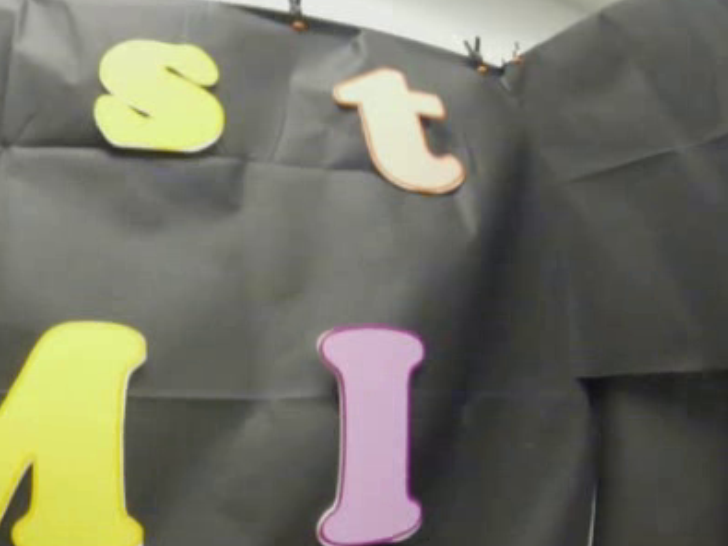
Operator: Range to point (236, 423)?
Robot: 67.2 centimeters
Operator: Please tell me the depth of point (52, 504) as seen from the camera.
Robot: 52.3 centimeters
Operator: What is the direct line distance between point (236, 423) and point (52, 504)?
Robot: 24.6 centimeters
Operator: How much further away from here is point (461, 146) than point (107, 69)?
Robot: 25.2 centimeters
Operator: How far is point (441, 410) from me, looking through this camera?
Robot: 81.3 centimeters
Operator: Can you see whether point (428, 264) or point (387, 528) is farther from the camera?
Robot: point (428, 264)
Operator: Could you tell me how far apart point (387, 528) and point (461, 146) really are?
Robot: 79.4 centimeters
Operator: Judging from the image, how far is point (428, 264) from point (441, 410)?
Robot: 25.1 centimeters
